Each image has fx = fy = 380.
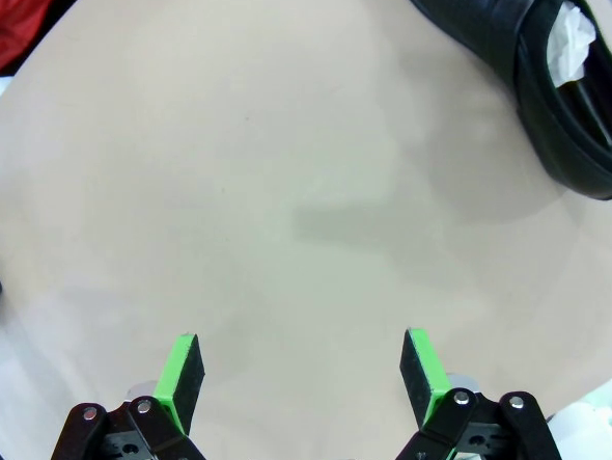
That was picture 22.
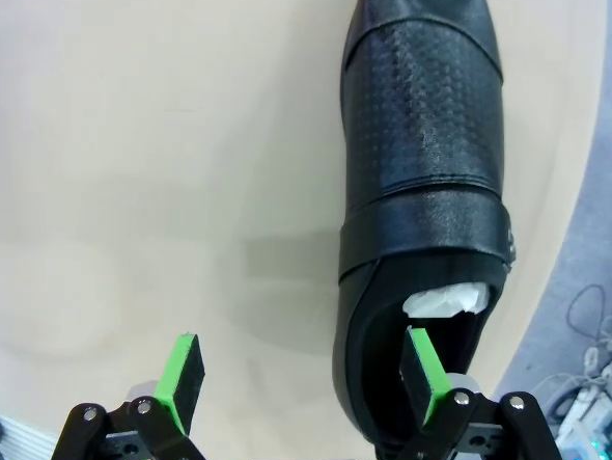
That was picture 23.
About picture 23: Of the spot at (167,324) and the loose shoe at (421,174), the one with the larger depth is the spot at (167,324).
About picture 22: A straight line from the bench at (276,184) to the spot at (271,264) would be 6.4 centimetres long.
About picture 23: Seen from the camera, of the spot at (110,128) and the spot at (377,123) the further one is the spot at (110,128).
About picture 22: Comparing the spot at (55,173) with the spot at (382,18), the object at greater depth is the spot at (55,173).
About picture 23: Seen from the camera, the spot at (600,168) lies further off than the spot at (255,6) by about 87.5 centimetres.
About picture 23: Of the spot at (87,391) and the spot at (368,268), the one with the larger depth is the spot at (87,391).
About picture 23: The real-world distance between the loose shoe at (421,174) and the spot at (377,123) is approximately 3.1 centimetres.
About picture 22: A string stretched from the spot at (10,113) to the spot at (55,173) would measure 11.2 centimetres.
